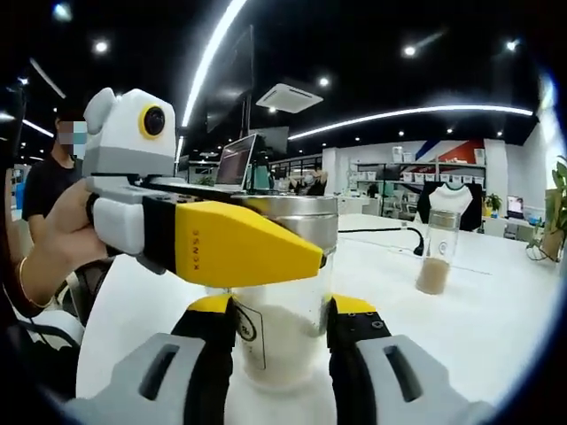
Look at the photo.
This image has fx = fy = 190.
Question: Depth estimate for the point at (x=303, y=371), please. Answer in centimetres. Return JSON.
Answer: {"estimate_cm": 8.2}

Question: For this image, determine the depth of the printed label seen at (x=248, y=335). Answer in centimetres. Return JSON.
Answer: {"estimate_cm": 8.1}

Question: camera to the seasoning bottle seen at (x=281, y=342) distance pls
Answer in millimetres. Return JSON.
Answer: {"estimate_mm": 76}

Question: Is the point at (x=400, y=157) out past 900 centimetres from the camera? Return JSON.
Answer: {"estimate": false}

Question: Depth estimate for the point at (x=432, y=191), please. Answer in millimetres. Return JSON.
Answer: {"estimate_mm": 877}

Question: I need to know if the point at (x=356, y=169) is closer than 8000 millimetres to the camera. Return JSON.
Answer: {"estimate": true}

